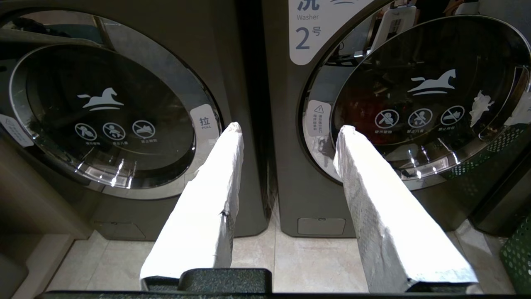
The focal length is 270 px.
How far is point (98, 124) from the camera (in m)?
0.683
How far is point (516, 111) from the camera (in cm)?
62.4
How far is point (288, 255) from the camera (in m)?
1.018
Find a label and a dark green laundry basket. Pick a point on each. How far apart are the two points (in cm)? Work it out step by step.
Label: at (320, 108), depth ≈ 62.6 cm
Dark green laundry basket: at (515, 252), depth ≈ 86.4 cm
Gap in the image plane ≈ 79.5 cm
Depth gap = 86.4 - 62.6 = 23.8 cm
Total distance = √(gap in the image plane² + depth gap²) = √(79.5² + 23.8²) = 83.0 cm
